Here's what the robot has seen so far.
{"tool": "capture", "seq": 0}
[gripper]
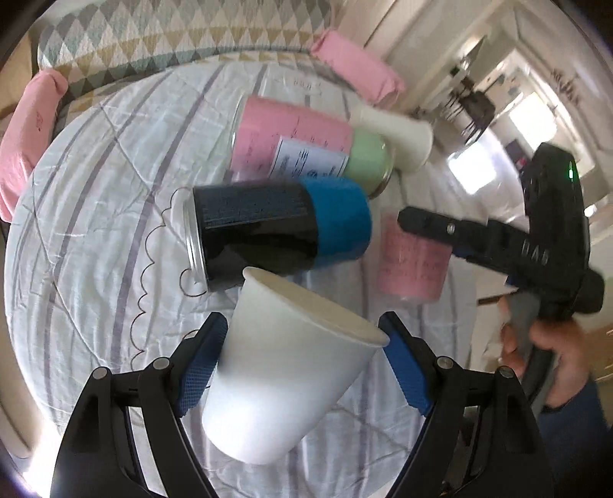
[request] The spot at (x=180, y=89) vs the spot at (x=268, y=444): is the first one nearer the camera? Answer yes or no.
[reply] No.
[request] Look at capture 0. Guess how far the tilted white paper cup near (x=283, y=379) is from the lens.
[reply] 71 millimetres.
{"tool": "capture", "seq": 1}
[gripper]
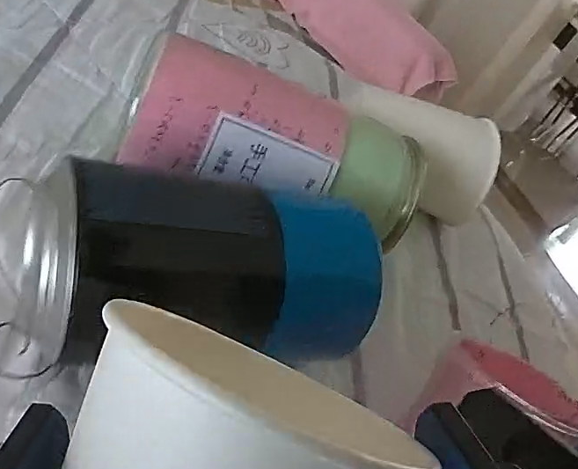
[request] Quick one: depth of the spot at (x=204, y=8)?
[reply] 391 millimetres.
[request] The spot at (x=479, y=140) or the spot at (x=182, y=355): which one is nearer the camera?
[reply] The spot at (x=182, y=355).
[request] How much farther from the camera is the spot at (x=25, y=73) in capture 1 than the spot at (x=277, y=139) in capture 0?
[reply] 93 millimetres.
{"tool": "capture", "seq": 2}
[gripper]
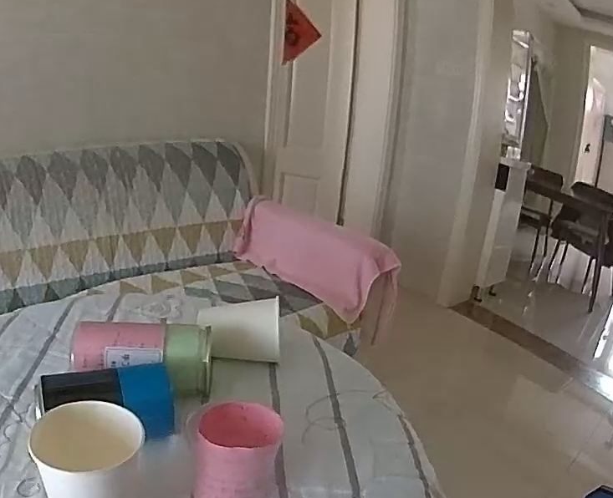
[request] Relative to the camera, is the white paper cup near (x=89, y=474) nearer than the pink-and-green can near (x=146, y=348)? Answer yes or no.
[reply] Yes.
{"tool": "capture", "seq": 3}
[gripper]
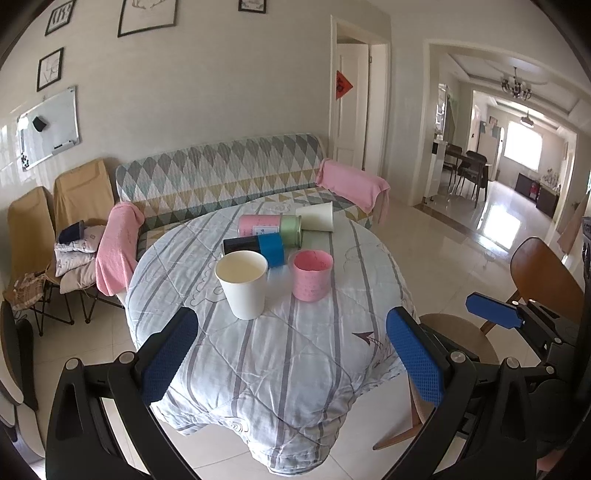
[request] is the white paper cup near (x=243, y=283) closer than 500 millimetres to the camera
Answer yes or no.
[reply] Yes.
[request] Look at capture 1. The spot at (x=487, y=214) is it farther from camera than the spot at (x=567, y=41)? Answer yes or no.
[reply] No.
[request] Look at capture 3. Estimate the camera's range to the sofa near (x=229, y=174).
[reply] 1442 millimetres.
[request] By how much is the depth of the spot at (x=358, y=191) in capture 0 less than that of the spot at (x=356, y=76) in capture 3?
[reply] 2081 millimetres.
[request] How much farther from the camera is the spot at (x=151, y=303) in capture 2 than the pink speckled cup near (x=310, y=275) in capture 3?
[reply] 330 millimetres.
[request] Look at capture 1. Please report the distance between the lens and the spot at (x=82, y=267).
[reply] 130 millimetres.
